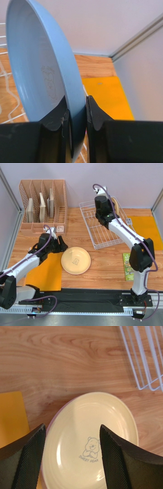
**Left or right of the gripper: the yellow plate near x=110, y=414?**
Right

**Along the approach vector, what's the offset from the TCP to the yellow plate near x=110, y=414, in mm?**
93 mm

